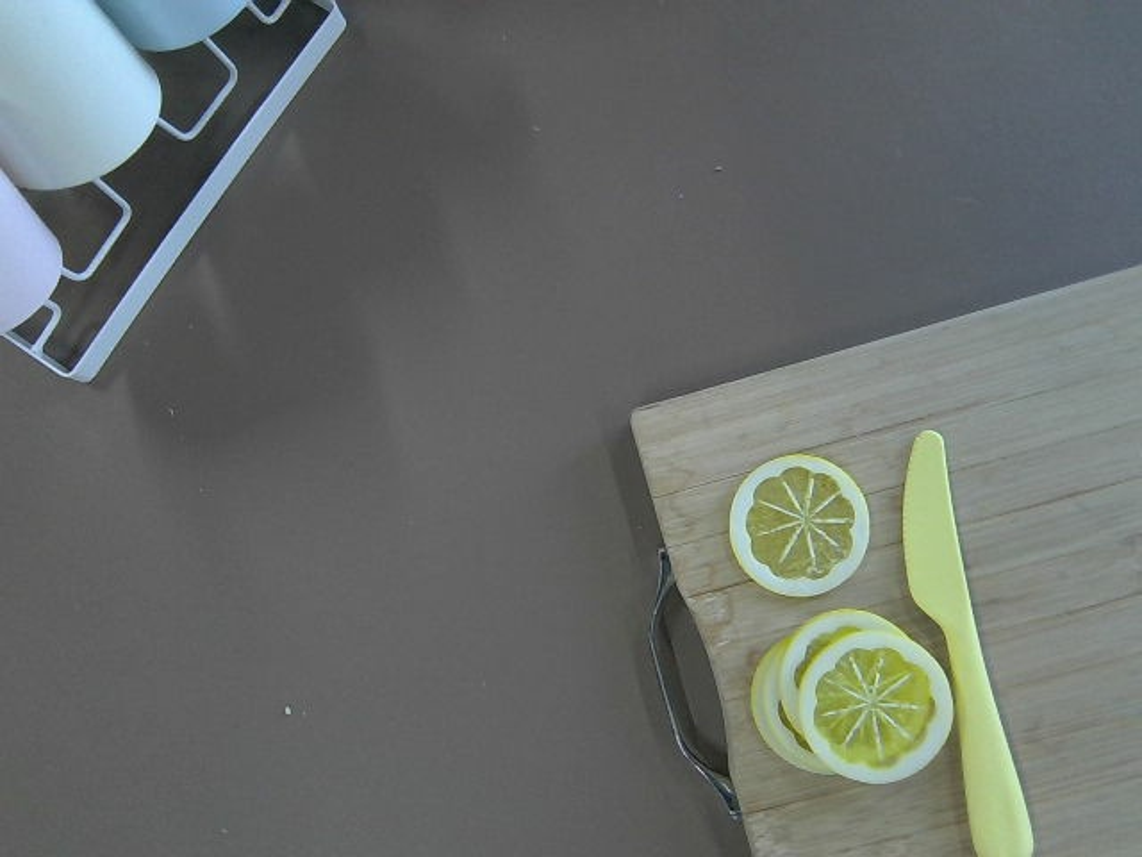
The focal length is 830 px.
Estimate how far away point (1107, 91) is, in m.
0.38
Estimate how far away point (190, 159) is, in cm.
41.6
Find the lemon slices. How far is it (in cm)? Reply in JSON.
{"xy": [802, 522], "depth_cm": 34.6}
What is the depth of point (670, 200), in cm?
39.3
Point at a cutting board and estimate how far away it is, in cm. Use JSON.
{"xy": [1053, 382], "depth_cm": 35.0}
